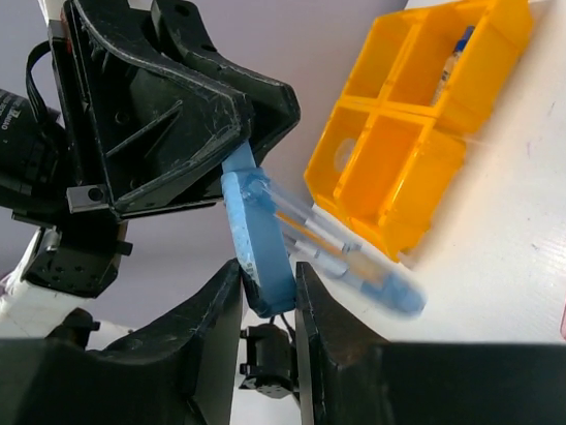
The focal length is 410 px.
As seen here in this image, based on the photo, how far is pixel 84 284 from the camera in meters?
0.309

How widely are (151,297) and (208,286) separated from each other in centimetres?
72.6

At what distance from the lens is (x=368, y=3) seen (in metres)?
0.756

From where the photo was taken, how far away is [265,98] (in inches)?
5.17

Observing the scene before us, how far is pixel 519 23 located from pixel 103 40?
0.486 m

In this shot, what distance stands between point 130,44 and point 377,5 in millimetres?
727

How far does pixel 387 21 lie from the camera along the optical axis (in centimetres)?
65.0

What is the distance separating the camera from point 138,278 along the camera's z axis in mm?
765

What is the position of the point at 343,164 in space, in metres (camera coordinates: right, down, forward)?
(0.100, -0.079, 0.676)

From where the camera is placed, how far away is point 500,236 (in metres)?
0.436

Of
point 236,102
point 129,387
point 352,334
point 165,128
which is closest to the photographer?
point 129,387

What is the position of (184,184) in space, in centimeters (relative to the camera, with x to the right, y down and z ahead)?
(-3.6, -1.0, 15.0)

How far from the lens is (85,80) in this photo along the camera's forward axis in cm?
17.4

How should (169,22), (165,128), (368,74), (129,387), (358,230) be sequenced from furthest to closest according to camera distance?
(368,74), (358,230), (169,22), (165,128), (129,387)

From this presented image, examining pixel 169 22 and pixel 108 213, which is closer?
pixel 169 22

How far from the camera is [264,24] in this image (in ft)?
2.309

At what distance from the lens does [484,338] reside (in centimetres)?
41.6

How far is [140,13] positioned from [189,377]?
0.177 meters

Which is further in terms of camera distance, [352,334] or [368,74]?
[368,74]

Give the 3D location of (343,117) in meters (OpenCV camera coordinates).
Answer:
(0.101, -0.158, 0.677)

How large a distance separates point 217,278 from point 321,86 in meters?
0.709

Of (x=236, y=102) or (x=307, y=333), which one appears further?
(x=236, y=102)

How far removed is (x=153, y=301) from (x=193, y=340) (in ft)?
2.510
